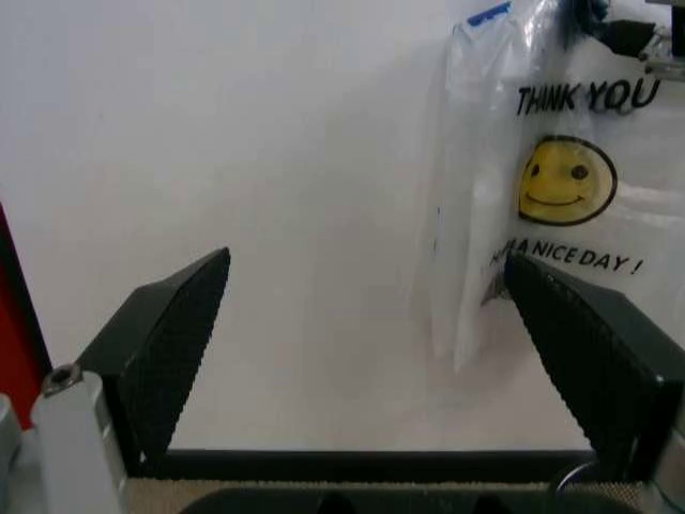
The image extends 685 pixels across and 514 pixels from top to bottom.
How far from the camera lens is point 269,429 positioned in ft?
1.97

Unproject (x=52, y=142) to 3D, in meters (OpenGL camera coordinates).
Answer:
(-0.396, 0.122, -0.476)

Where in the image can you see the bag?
(557,181)

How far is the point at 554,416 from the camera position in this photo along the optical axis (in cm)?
57.4

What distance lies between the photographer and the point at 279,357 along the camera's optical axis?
0.56 meters

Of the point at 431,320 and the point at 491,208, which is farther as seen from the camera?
the point at 431,320

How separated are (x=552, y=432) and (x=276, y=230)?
519 mm

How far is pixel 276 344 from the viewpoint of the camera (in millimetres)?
552

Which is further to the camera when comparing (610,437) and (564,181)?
(564,181)

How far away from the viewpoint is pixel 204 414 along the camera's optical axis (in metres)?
0.60

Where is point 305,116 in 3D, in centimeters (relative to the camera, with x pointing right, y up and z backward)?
(-4.6, 14.2, -45.6)

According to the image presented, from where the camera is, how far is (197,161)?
47.7 cm

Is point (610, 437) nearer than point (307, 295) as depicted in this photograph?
Yes

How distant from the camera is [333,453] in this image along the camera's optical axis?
609mm

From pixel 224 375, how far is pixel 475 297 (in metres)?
0.40

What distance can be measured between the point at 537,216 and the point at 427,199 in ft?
0.48

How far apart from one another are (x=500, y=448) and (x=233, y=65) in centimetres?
61.0

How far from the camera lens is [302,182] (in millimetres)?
480
